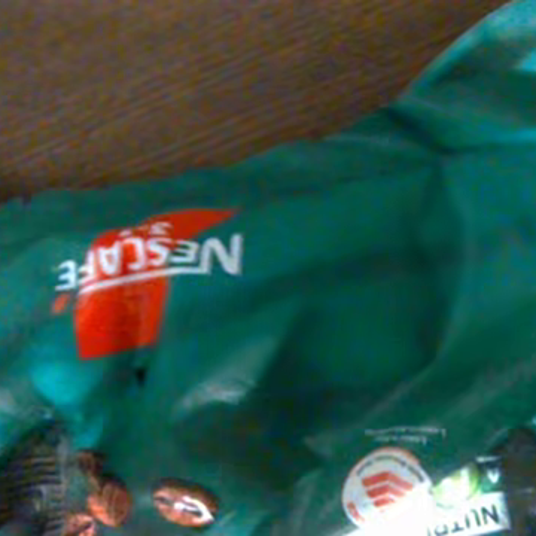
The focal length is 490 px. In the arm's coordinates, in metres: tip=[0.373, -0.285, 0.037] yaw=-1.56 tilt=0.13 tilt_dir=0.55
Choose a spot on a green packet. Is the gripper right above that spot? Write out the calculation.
Green packet: pixel (285, 326)
Going straight down, the gripper lands at: (287, 443)
Gap right in the image ≈ 0.000 m
Gap up in the image ≈ 0.030 m
Image right, in the arm's axes = (cos(yaw), sin(yaw)) = (cos(-1.56), sin(-1.56)) = (0.011, -1.000)
Image up, in the arm's axes = (-sin(yaw), cos(yaw)) = (1.000, 0.011)
Move = gap right × image right + gap up × image up = 0.000 × (0.011, -1.000) + 0.030 × (1.000, 0.011) = (0.030, 0.000) m
Goal = tip + move = (0.373, -0.285) + (0.030, 0.000) = (0.403, -0.285) m
Distance to move = √(0.030² + 0.000²) = 0.030 m
Lined up (within 0.02 m)? 0.030 ≥ 0.02, so no
